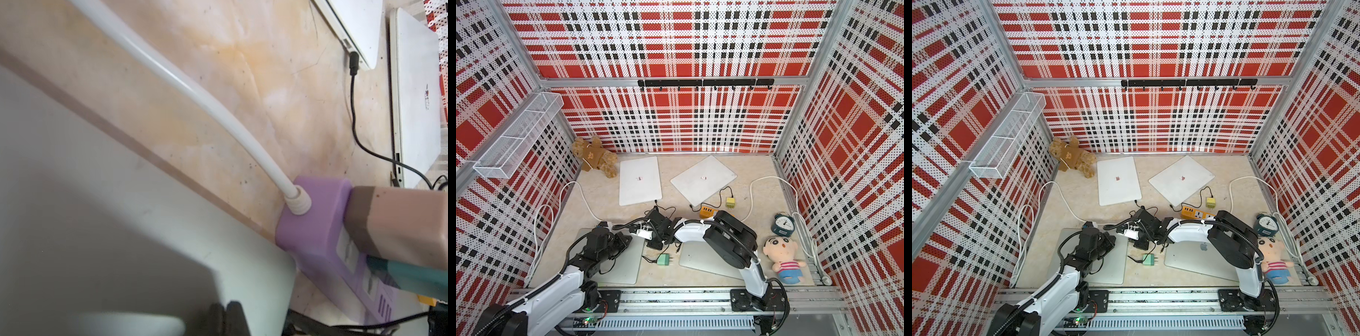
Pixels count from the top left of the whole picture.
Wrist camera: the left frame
what in-plane offset gets the end effector aligned with the purple power strip seen at column 317, row 224 in the wrist cam view
No need to be exact. Reply in plain English. -> Translate 5 cm to the right and 0 cm up.
How far ahead of the fingertips is the teal brick seen at column 421, row 281, measured along the gripper's pointing direction? No need to be exact. Reply in plain English. -> Approximately 4 cm.
Estimate the vertical offset, in the end effector's frame, from the end-effector axis to the laptop lid seen at column 19, row 186. No need to be exact. Reply in plain English. -> Go 6 cm up.
How far off is the pink brick seen at column 402, row 224 from the hand's fingertips? No need to be exact. Reply in plain English. -> The fingertips are 10 cm from the pink brick seen at column 402, row 224.
